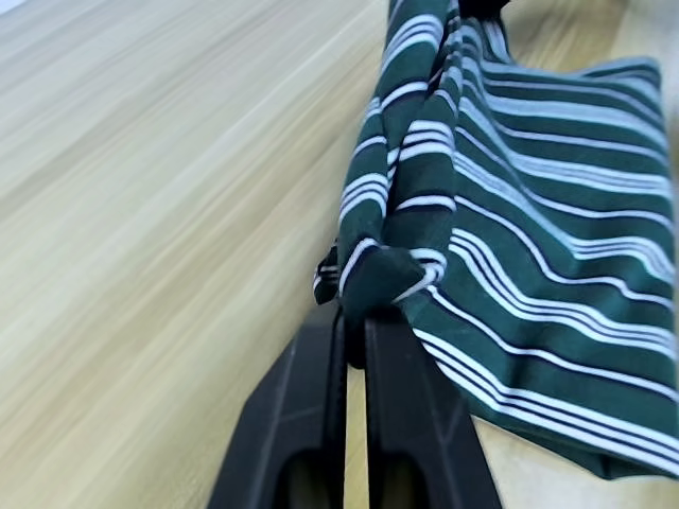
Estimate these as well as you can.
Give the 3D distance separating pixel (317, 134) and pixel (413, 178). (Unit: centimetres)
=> 14.5 cm
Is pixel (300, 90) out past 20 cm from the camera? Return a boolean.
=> true
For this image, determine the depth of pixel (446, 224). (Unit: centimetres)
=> 10.5 cm
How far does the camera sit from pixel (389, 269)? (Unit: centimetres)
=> 7.8 cm
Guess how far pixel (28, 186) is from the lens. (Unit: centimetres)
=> 23.7 cm
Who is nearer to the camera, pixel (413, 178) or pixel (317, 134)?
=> pixel (413, 178)
